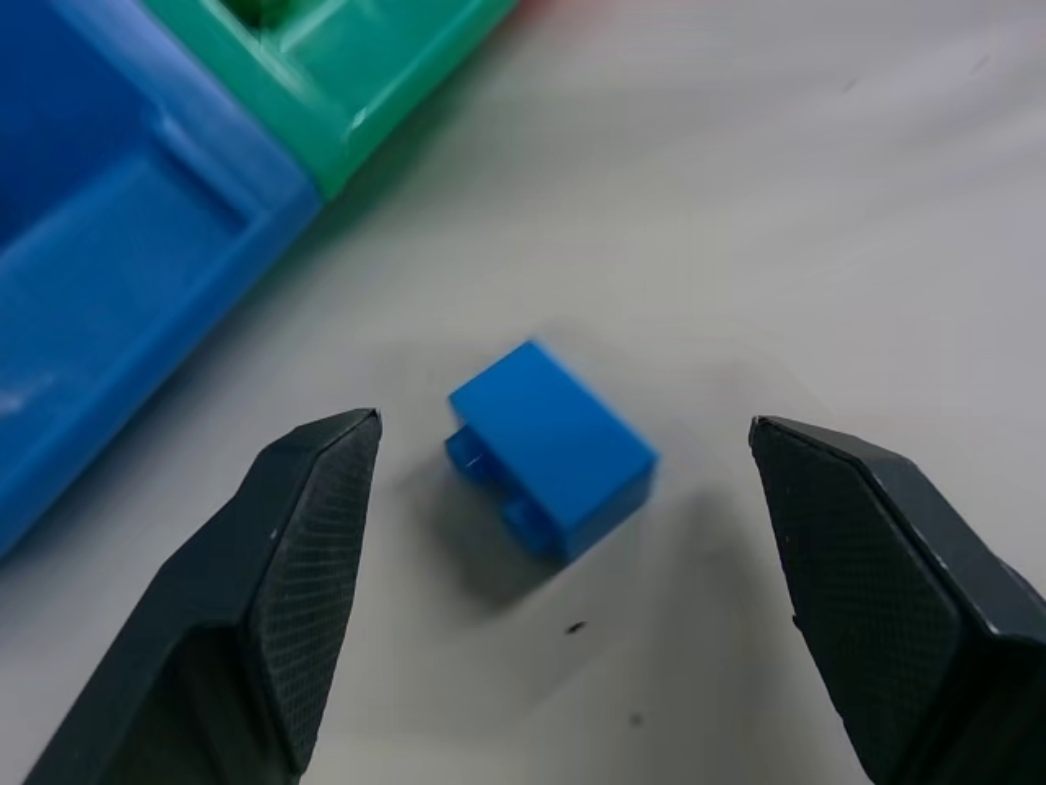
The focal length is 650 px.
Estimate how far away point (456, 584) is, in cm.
10.6
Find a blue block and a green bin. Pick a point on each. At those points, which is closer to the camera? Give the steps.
Blue block: at (540, 440), depth ≈ 10.2 cm
Green bin: at (329, 72), depth ≈ 12.7 cm
Comparison: 10.2 < 12.7
Closer: blue block
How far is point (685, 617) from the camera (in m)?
0.098
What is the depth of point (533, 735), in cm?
9.2
